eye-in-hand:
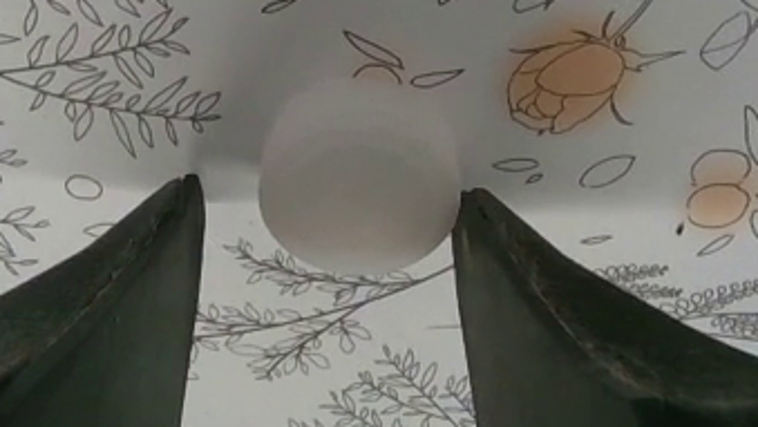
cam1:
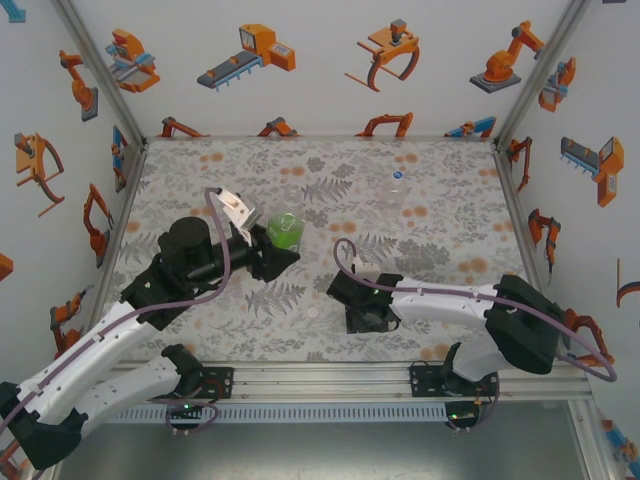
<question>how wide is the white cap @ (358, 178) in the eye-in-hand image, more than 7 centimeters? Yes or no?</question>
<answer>No.</answer>
